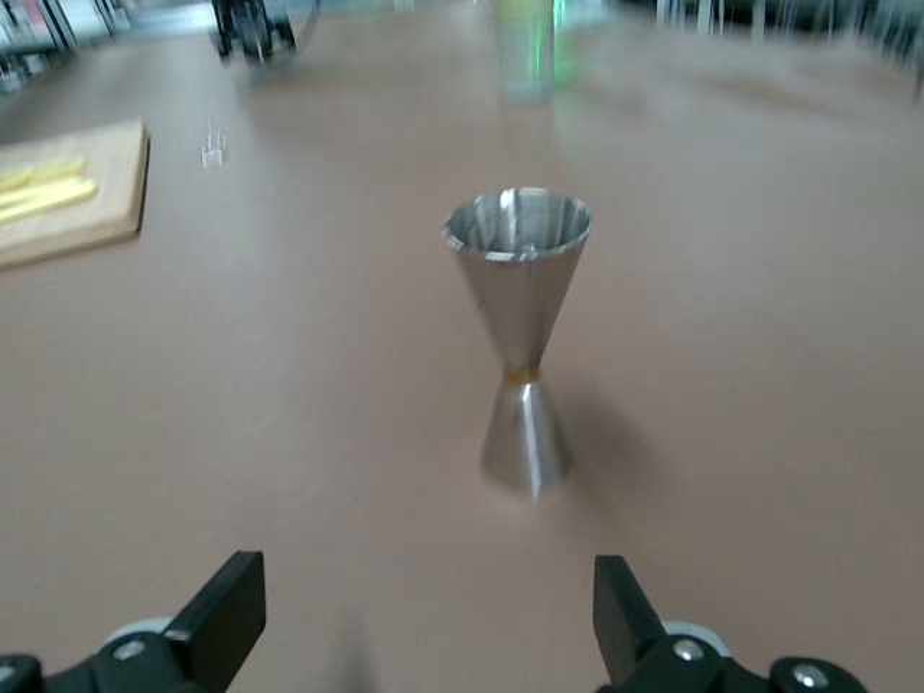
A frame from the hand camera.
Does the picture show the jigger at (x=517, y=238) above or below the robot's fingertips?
above
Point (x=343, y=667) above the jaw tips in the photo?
no
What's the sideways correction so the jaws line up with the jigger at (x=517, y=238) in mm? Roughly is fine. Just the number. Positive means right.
28
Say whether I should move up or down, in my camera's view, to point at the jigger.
up
